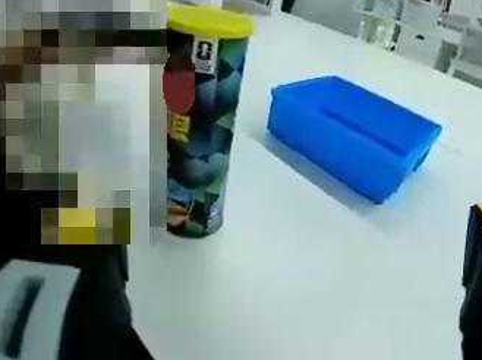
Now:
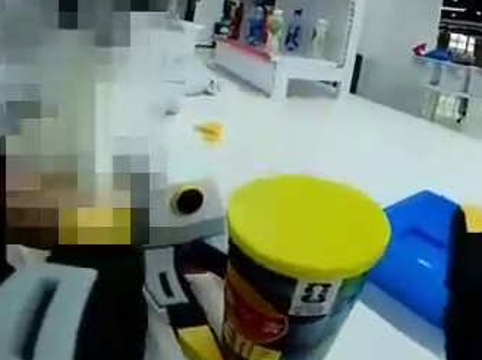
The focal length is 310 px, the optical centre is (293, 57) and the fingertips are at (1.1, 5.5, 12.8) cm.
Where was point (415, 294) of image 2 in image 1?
[319, 151]
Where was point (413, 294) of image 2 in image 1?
[317, 151]
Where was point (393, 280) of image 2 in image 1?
[301, 139]
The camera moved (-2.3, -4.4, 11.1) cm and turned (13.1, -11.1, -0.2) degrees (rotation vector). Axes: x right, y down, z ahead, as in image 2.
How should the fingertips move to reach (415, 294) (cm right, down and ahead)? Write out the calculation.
In image 1: (319, 151)
Lens distortion: too large to triangulate
Depth: about 24.5 cm
Right of the camera: about 13.3 cm
Down from the camera: about 26.0 cm
Offset = (right, down, depth) - fingertips = (13.3, 26.0, 24.5) - (1.1, 5.5, 12.8) = (12.2, 20.5, 11.7) cm
Between the fingers? no
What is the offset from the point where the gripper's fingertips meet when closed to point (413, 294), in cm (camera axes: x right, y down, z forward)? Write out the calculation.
In image 1: (317, 151)
Lens distortion: too large to triangulate
Depth: about 24.7 cm
Right of the camera: about 13.2 cm
Down from the camera: about 26.2 cm
Offset = (right, down, depth) - fingertips = (13.2, 26.2, 24.7) - (1.1, 5.5, 12.8) = (12.1, 20.7, 11.9) cm
Between the fingers? no
